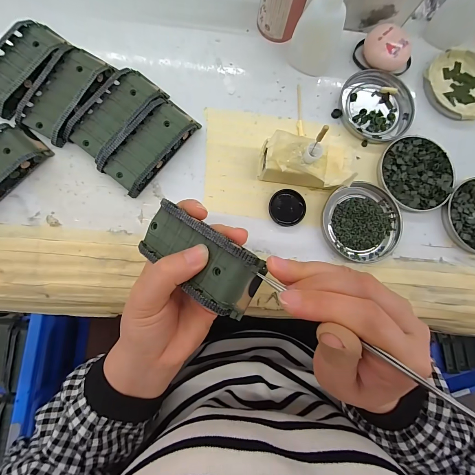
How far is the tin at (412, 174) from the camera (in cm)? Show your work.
Opposite edges: (415, 135), (415, 212)
Physical span ≈ 7.9 cm
Apparent span = 212 - 135 = 77 px
Focal length ≈ 270 px
Depth = focal length * physical span / apparent span = 270 * 7.9 / 77 = 27.7 cm
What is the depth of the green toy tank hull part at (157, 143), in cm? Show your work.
Opposite edges: (183, 111), (118, 182)
Physical span ≈ 9.2 cm
Apparent span = sqrt((183 - 118)^2 + (182 - 111)^2) = 96 px
Depth = focal length * physical span / apparent span = 270 * 9.2 / 96 = 25.9 cm
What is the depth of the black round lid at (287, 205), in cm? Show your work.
Opposite edges: (287, 188), (287, 227)
Physical span ≈ 3.8 cm
Apparent span = 227 - 188 = 39 px
Depth = focal length * physical span / apparent span = 270 * 3.8 / 39 = 26.3 cm
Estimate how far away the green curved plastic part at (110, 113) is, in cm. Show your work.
Opposite edges: (146, 78), (82, 149)
Physical span ≈ 9.2 cm
Apparent span = sqrt((146 - 82)^2 + (149 - 78)^2) = 96 px
Depth = focal length * physical span / apparent span = 270 * 9.2 / 96 = 25.9 cm
